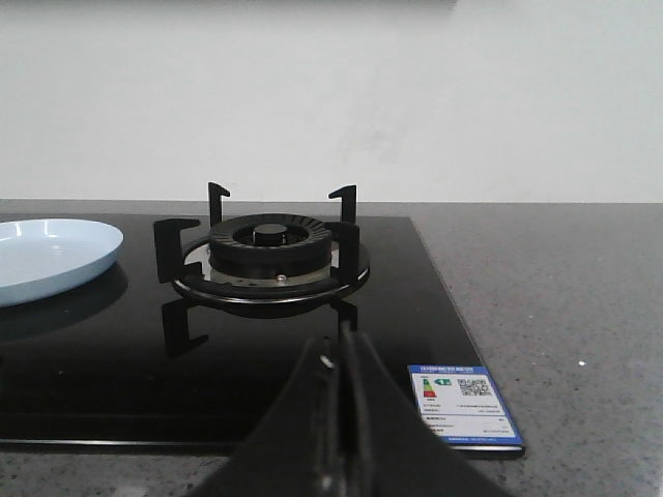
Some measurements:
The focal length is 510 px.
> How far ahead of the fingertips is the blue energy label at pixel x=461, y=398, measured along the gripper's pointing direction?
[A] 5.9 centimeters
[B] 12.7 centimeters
[B] 12.7 centimeters
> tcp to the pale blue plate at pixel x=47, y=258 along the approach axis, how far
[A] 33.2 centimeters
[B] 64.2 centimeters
[A] 33.2 centimeters
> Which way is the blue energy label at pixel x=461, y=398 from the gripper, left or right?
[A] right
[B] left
[A] right
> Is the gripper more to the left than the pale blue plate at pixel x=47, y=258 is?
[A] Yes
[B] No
[B] No
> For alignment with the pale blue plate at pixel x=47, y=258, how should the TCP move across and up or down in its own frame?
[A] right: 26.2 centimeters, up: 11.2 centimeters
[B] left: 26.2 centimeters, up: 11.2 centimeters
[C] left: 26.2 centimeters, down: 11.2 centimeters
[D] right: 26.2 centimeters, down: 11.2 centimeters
[C] left: 26.2 centimeters, down: 11.2 centimeters
